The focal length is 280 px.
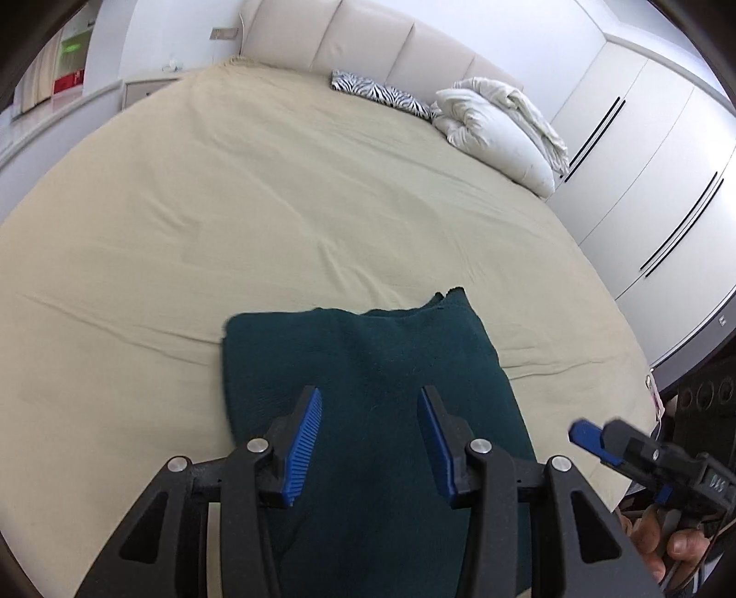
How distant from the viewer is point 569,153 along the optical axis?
1.453m

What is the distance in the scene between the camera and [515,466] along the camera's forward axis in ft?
0.220

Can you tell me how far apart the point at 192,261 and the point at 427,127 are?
1323 millimetres

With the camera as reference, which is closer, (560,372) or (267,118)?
(560,372)

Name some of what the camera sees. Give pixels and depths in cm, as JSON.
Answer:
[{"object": "beige bedsheet", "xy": [230, 207], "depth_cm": 27.3}]

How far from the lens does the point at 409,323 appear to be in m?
0.238

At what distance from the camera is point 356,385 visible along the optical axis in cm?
17.9

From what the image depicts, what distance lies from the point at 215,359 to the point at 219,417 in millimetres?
42

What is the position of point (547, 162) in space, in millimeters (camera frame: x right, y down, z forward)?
(895, -767, 1045)

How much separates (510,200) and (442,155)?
0.905 feet

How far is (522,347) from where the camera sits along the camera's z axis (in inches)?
13.22

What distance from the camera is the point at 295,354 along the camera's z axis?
176mm

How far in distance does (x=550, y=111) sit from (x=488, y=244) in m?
2.136

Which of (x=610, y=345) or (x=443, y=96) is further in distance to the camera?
(x=443, y=96)

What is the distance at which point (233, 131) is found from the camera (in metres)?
0.398

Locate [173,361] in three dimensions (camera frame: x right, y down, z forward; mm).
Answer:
(-138, 33, 163)

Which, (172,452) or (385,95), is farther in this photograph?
(385,95)

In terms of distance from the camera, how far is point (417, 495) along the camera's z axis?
14.4 centimetres
